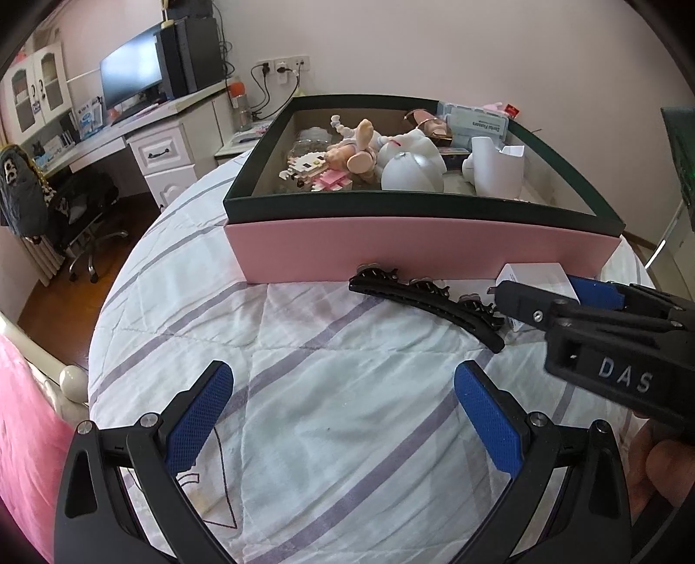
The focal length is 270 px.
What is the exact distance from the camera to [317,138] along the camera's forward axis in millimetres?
230

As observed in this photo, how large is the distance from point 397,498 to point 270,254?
0.13 m

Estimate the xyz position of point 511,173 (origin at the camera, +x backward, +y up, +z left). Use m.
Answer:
(-0.174, 0.093, -0.140)

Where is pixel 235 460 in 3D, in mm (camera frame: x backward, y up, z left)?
(-92, -77, 46)

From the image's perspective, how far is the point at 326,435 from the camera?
102mm

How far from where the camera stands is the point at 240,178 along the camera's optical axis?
0.433ft

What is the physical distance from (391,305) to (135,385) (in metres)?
0.15

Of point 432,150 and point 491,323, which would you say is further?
point 432,150

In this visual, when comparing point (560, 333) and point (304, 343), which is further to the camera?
point (304, 343)

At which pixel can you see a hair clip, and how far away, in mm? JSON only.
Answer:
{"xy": [425, 304], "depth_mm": 138}

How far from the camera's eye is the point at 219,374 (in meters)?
0.10

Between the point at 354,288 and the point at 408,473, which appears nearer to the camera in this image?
the point at 408,473

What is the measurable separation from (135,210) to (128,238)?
0.36 m

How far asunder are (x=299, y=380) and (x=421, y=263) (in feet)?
0.29

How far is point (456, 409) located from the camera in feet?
0.35

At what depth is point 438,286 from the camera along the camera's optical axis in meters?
0.15

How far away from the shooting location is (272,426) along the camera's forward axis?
103mm

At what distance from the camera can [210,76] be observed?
79.8 cm
